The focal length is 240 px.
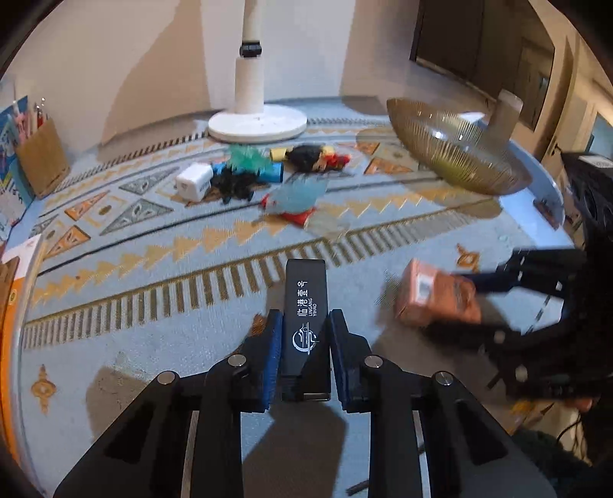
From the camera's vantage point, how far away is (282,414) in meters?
0.106

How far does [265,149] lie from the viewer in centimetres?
28.0

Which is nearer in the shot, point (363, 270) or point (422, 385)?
point (422, 385)

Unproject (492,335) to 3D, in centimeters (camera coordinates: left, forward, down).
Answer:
(-10.5, 9.4, 4.4)

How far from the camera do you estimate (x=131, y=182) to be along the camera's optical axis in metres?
0.225

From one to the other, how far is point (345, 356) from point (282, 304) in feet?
0.234

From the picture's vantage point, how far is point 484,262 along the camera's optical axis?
0.625 ft

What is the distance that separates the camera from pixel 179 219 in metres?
0.190

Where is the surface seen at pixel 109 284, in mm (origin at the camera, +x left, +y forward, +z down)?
(154, 139, 23)

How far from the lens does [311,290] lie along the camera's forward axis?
0.131m

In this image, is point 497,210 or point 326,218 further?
point 497,210

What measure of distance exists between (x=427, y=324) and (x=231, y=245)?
0.153 metres

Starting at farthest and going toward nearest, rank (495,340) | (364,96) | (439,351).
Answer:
(364,96)
(439,351)
(495,340)

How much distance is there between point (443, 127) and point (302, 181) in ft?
1.233

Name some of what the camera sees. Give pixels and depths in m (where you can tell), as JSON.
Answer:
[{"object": "glass bowl", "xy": [452, 146]}, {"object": "black stick", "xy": [305, 326], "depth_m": 0.117}]

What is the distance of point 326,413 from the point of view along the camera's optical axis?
4.23 inches

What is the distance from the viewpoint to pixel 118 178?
231 mm

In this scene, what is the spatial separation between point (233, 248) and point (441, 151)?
246 millimetres
